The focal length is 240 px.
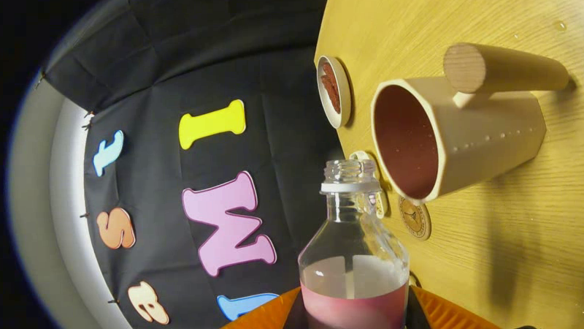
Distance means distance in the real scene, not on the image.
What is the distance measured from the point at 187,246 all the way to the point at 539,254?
938mm

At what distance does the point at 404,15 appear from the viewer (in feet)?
0.839

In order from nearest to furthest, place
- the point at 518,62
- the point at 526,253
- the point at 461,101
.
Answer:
the point at 518,62, the point at 461,101, the point at 526,253

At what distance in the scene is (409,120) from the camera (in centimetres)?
16.0

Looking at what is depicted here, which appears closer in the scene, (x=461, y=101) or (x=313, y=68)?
(x=461, y=101)

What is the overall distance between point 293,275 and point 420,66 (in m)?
0.734

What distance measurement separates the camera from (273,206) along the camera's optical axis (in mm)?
775

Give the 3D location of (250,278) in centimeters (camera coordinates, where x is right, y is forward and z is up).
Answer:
(-16.5, 71.2, -42.3)

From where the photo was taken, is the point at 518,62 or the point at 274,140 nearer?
the point at 518,62

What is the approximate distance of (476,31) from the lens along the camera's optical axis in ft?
0.497

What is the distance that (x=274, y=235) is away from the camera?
746mm

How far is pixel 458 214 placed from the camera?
237 millimetres

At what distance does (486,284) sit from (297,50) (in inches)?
45.18

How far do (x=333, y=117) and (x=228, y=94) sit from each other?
535 mm

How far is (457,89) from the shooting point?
0.080 m

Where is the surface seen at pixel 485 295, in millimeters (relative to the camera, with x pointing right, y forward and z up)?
(233, 181, -188)

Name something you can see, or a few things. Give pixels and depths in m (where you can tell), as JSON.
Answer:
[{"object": "bottle", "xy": [354, 285], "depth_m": 0.091}, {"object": "cup", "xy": [455, 135], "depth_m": 0.096}, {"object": "table", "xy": [579, 212]}]

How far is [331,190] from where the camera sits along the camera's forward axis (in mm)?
111
